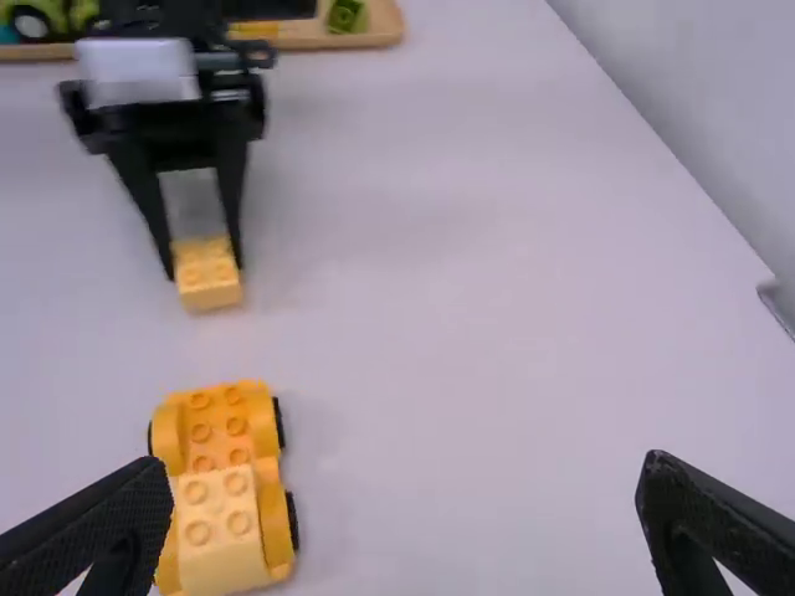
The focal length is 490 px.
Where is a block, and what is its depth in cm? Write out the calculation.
Pixel: (205, 267)
Edges: (201, 240), (212, 308)
Apparent size = √((212 − 201)² + (308 − 240)²) = 69 px
Physical size ≈ 4.0 cm
Depth = focal length × physical size / apparent size = 490 × 4.0 / 69 = 28.4 cm
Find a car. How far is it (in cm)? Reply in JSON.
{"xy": [216, 437], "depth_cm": 23.3}
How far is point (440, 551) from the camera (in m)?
0.24
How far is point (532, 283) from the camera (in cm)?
34.0
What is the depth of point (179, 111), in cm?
24.1
